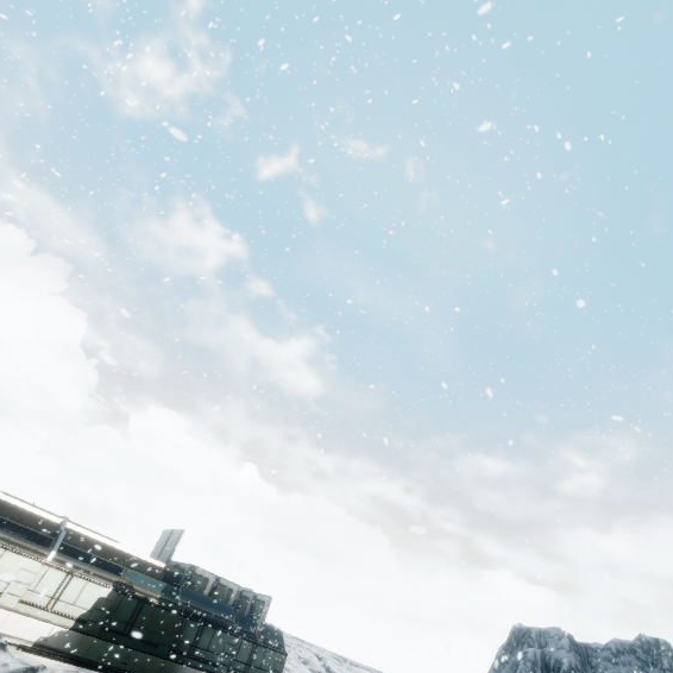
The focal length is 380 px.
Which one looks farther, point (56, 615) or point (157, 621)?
point (157, 621)

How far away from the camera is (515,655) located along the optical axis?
30684mm

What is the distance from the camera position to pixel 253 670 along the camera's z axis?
20.7 meters

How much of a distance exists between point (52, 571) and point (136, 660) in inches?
227

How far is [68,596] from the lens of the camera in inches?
663

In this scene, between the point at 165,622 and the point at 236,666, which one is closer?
the point at 165,622

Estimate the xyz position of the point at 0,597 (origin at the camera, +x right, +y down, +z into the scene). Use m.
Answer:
(-13.58, 10.64, 15.52)

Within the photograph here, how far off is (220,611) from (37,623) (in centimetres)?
828

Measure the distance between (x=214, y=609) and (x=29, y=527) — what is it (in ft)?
32.9

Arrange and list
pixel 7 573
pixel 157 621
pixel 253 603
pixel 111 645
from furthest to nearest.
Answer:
pixel 253 603, pixel 157 621, pixel 111 645, pixel 7 573

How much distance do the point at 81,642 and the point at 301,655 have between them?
32599 millimetres

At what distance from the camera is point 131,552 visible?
70.4 ft

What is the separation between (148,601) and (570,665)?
29067mm

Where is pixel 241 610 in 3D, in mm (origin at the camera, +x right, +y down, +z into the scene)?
(-5986, 17612, 24067)

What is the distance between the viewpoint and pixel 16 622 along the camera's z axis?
1556 cm

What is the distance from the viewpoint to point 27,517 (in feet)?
61.4

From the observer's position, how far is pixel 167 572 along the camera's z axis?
21933 mm

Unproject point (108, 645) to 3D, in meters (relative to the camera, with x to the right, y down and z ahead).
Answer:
(-10.26, 14.03, 17.15)

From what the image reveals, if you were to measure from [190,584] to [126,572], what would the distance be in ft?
11.9

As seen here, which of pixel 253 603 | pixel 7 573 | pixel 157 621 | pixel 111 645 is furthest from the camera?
pixel 253 603

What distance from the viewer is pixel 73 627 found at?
1660 centimetres

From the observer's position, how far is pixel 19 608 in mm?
15753
